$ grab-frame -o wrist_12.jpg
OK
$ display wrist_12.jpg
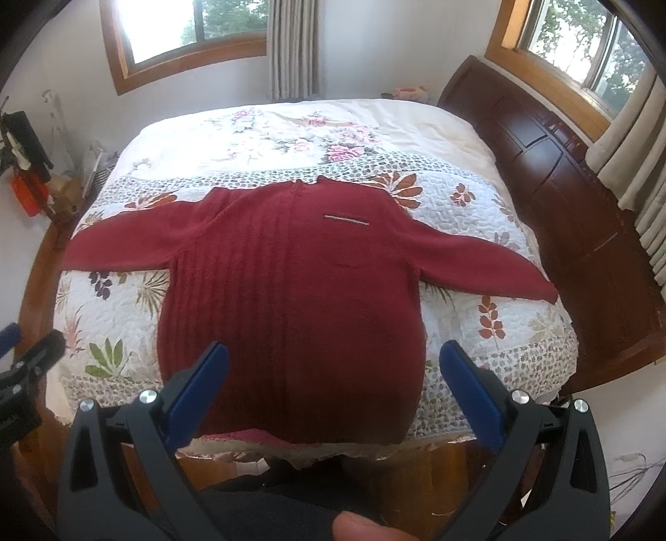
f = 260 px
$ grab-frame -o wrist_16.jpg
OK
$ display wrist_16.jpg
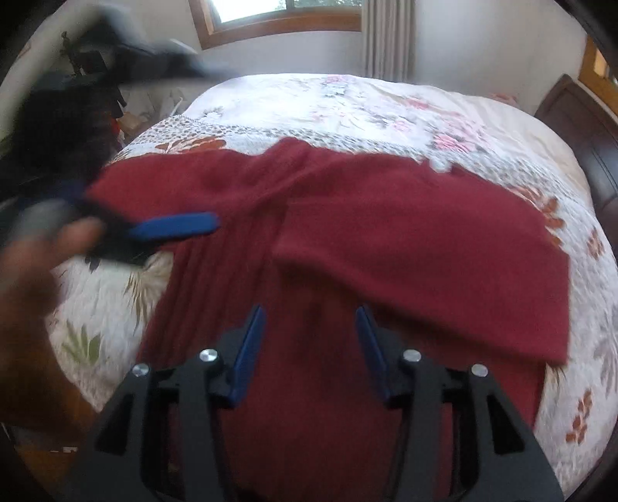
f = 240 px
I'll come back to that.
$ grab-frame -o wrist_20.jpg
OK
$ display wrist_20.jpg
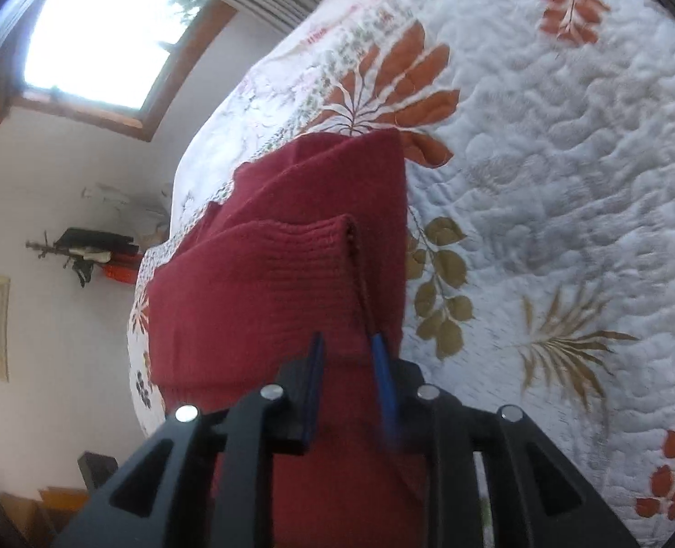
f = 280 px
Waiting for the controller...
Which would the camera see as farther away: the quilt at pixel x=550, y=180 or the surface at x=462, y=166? surface at x=462, y=166
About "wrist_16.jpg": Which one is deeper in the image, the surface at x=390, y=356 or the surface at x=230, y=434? surface at x=230, y=434
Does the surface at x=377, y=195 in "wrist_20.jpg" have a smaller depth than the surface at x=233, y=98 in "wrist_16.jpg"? Yes.
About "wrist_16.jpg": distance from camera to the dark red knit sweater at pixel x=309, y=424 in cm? 14.3
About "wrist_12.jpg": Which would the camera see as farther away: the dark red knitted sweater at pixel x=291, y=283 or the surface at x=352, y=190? surface at x=352, y=190
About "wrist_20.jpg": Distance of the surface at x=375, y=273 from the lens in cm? 15.5
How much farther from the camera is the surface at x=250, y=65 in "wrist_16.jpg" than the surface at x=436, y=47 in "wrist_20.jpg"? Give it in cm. 133.2
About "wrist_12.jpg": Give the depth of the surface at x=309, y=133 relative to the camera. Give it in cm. 103.8
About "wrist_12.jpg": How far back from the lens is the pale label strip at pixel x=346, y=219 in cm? 49.3
